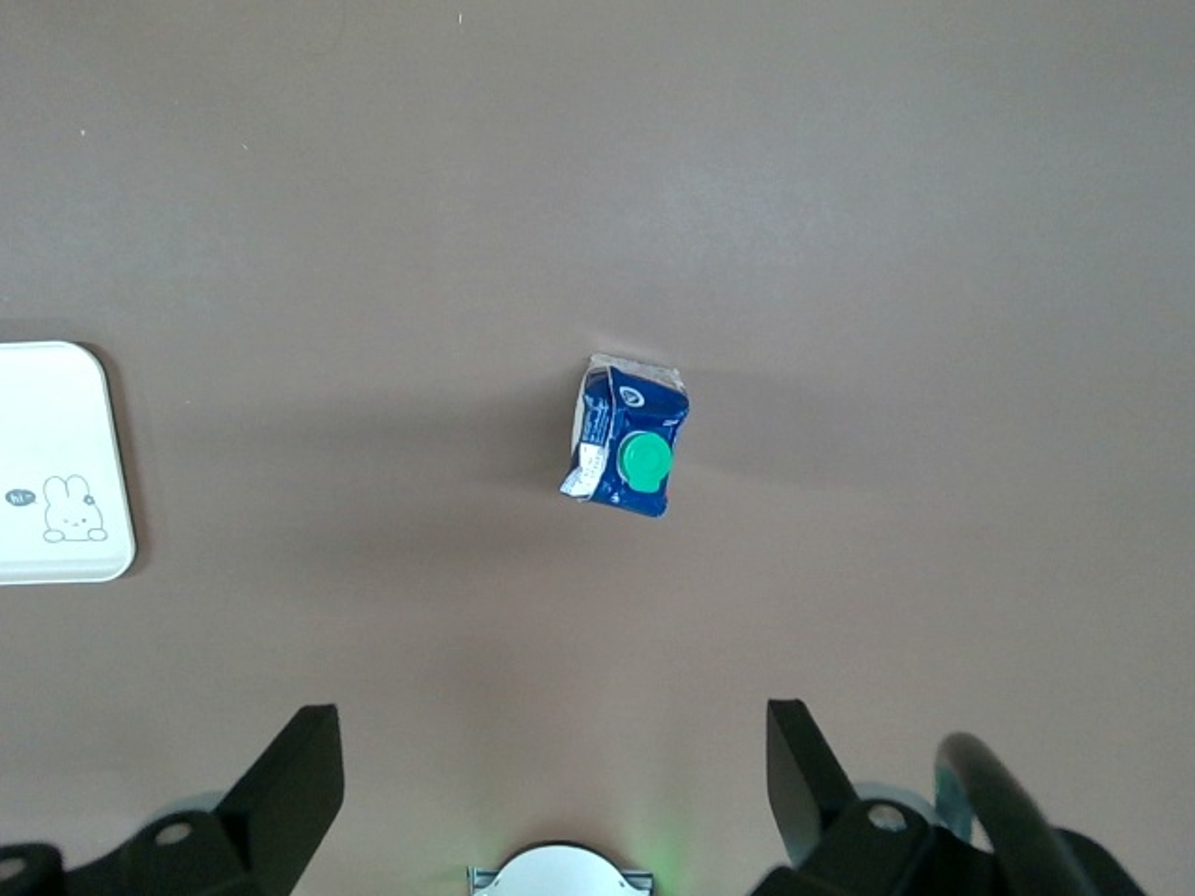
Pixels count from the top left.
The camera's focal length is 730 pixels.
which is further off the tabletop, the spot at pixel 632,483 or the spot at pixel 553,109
spot at pixel 632,483
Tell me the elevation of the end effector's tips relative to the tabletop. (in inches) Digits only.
18.7
